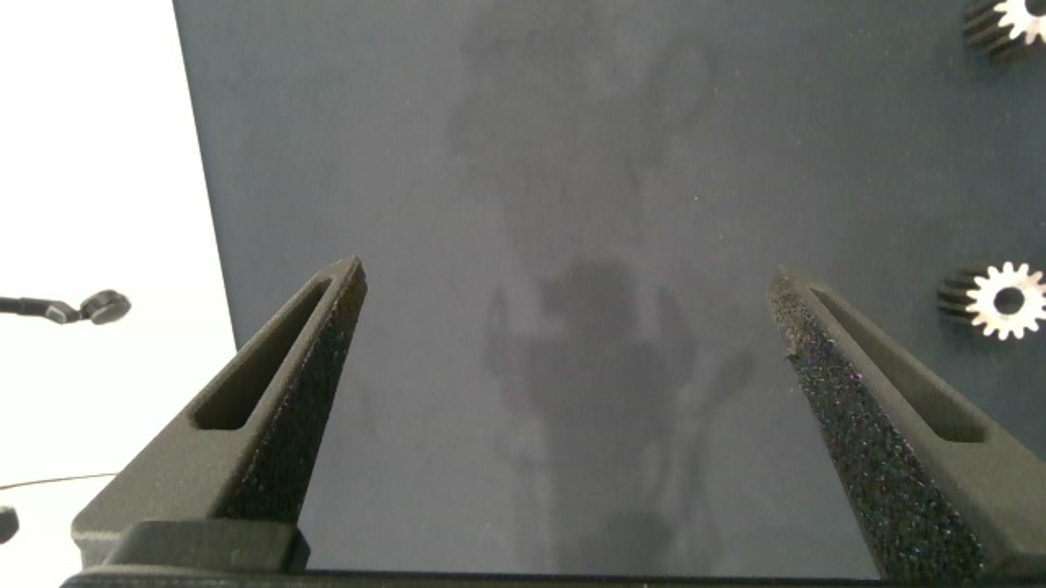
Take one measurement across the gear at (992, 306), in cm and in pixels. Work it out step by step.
True size: about 3.8 cm
Endpoints: (992, 267), (992, 335)
Apparent size = 335 - 267 = 68 px
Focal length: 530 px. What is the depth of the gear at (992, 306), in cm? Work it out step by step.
Distance = focal length * true size / apparent size = 530 * 3.8 / 68 = 29.6 cm
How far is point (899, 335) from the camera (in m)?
0.317
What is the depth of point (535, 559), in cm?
35.9
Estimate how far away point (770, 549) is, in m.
0.337
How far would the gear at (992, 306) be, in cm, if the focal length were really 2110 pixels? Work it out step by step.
Distance = focal length * true size / apparent size = 2110 * 3.8 / 68 = 117.9 cm
